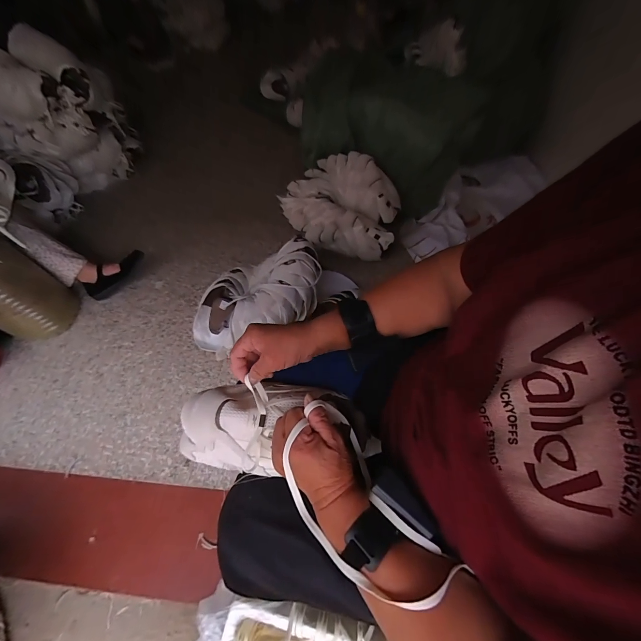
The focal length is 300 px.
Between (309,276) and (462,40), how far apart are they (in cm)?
92.1

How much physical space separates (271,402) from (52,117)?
58.31 inches

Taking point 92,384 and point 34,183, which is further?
point 34,183

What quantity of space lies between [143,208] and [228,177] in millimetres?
465

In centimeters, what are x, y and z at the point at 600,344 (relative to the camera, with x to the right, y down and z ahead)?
(16.8, 1.4, 17.8)

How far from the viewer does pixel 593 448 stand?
0.550 ft

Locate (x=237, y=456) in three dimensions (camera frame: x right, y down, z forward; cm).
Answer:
(-11.0, 17.9, 39.2)

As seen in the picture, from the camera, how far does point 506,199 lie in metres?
1.191

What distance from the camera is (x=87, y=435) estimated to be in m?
0.830

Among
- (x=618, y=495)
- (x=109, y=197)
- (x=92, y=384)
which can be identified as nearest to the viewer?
(x=618, y=495)

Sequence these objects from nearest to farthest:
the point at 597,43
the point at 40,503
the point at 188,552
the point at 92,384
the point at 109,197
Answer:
the point at 188,552 → the point at 40,503 → the point at 92,384 → the point at 597,43 → the point at 109,197

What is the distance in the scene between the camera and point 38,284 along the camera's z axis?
0.905 metres

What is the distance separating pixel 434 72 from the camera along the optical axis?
93.6 centimetres

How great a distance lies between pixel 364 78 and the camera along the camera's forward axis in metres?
1.020

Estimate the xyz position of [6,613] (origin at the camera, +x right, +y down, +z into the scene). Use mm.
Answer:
(-690, 643, 651)

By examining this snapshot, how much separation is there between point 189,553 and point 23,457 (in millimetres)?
547

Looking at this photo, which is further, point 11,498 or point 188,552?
point 11,498

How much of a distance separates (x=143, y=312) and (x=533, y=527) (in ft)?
3.777

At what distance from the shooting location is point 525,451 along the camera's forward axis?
8.09 inches

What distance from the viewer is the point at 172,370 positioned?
0.917m

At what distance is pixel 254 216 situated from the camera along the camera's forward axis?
1324 mm

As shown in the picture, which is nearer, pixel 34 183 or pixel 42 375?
pixel 42 375

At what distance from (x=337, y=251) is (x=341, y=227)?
113 millimetres
